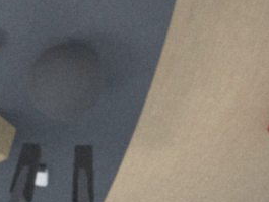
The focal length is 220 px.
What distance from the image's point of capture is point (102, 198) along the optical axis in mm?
344

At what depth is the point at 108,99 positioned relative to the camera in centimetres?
20.7

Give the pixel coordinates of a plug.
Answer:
(42, 176)

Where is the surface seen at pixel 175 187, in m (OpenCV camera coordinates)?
(0.383, 0.754, 1.819)

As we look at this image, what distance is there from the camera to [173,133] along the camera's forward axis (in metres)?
1.31

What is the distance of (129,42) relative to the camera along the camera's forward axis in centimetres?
17.4

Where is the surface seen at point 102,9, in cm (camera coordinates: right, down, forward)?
(-2.2, -6.8, 15.2)

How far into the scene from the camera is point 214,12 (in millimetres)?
867

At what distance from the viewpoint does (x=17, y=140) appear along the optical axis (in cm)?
22.4

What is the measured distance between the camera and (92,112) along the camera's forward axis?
0.704ft

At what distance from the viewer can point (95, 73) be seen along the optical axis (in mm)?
140
